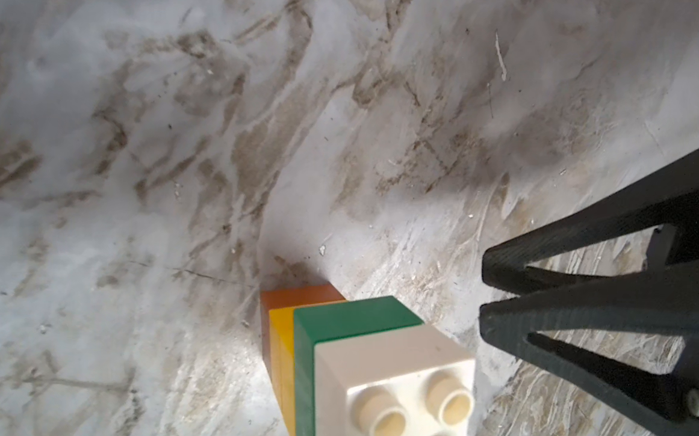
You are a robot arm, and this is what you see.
Distance of the studded white brick at (388,382) from the lens? Tell me briefly.
About 3.2in.

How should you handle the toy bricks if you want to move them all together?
Grip them firmly but gently by their flat sides and move them slowly so that they don't come apart.

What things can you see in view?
I can see a stack of toy bricks in several colours, a marbled surface, and my black gripper fingers.

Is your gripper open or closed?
Closed, or very nearly so.

